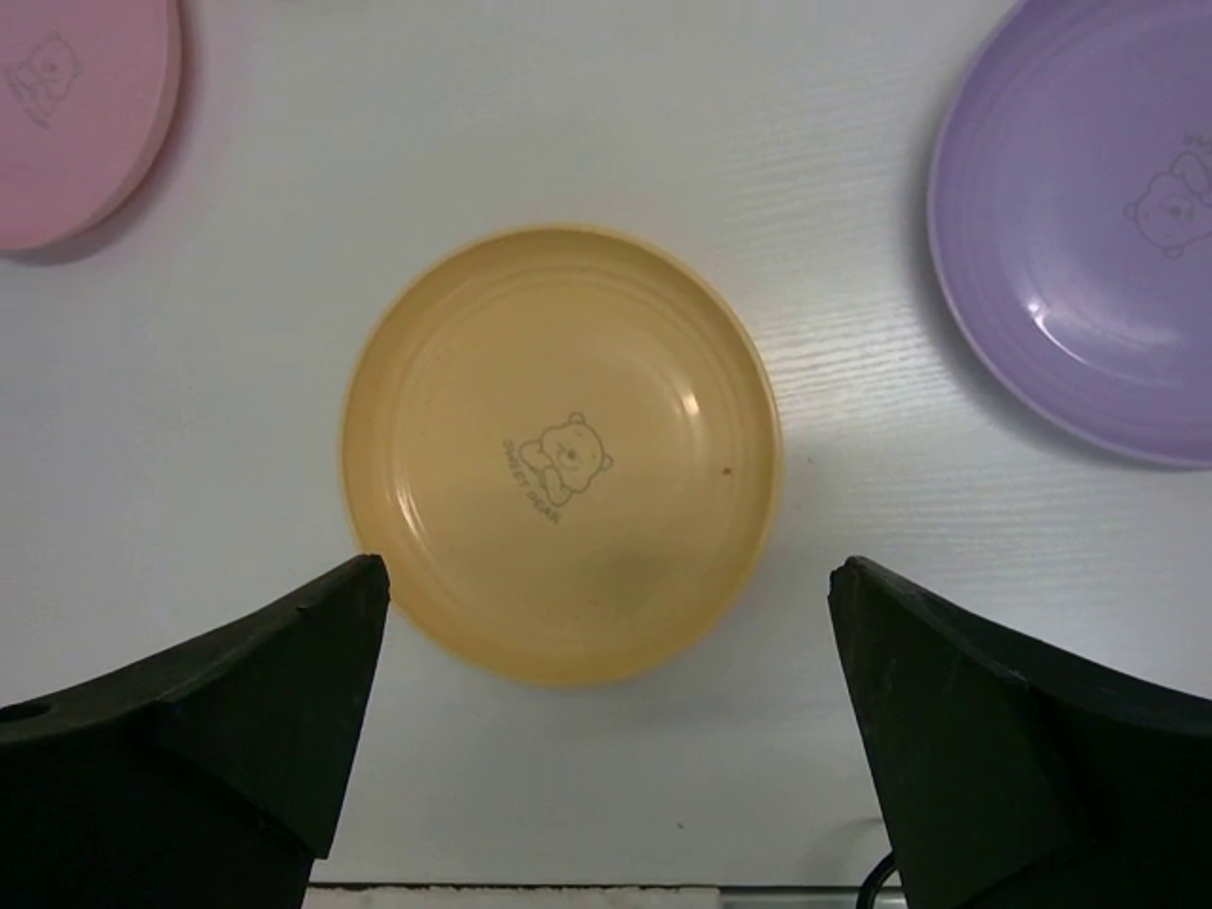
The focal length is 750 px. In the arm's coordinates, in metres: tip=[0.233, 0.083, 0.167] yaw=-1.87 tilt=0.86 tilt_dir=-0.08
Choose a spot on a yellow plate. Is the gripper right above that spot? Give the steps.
Yellow plate: at (561, 453)
Spot straight below the gripper: (711, 503)
Error right in the picture ≈ -0.068 m
Error up in the picture ≈ 0.022 m
Picture right, in the arm's axes = (cos(yaw), sin(yaw)) = (cos(-1.87), sin(-1.87)) = (-0.295, -0.956)
Picture up, in the arm's axes = (-sin(yaw), cos(yaw)) = (0.956, -0.295)
Move = error right * picture right + error up * picture up = -0.068 * (-0.295, -0.956) + 0.022 * (0.956, -0.295) = (0.041, 0.059) m
New position = tip + move = (0.233, 0.083) + (0.041, 0.059) = (0.274, 0.142) m
Distance to move = sqrt(0.041^2 + 0.059^2) = 0.072 m
Lined up (within 0.02 m)? 0.072 >= 0.02, so no
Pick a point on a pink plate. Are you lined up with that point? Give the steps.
Pink plate: at (89, 67)
Spot straight below the gripper: (711, 503)
Error right in the picture ≈ -0.323 m
Error up in the picture ≈ 0.224 m
Picture right, in the arm's axes = (cos(yaw), sin(yaw)) = (cos(-1.87), sin(-1.87)) = (-0.295, -0.956)
Picture up, in the arm's axes = (-sin(yaw), cos(yaw)) = (0.956, -0.295)
Move = error right * picture right + error up * picture up = -0.323 * (-0.295, -0.956) + 0.224 * (0.956, -0.295) = (0.309, 0.243) m
New position = tip + move = (0.233, 0.083) + (0.309, 0.243) = (0.542, 0.326) m
Distance to move = sqrt(0.309^2 + 0.243^2) = 0.393 m
Lined up (within 0.02 m)? 0.393 >= 0.02, so no
